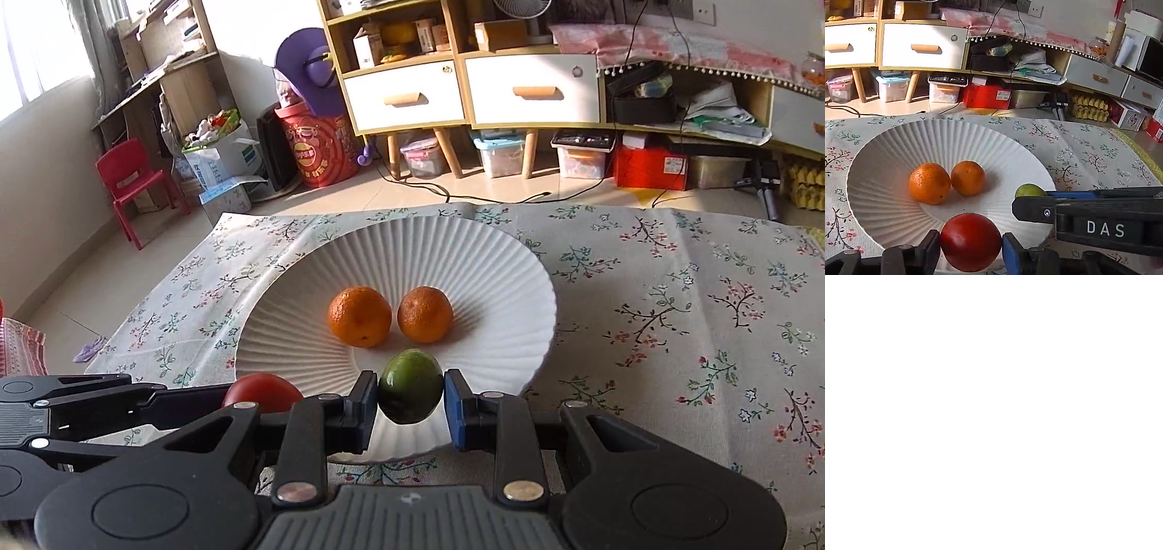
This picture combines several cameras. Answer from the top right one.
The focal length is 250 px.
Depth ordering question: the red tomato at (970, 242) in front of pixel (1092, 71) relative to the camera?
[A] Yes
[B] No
A
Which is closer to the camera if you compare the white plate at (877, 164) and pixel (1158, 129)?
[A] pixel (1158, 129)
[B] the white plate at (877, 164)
B
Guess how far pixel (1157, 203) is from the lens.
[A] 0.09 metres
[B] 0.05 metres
A
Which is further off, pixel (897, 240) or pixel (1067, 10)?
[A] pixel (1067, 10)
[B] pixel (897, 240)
A
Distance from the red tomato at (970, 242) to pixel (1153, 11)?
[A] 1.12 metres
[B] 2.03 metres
B
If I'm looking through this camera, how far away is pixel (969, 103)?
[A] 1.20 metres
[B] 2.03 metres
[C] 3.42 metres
A
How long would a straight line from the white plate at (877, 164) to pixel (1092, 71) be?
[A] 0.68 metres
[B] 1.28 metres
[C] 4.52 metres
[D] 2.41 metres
B
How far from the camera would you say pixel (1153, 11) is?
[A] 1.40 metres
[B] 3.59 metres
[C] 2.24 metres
A
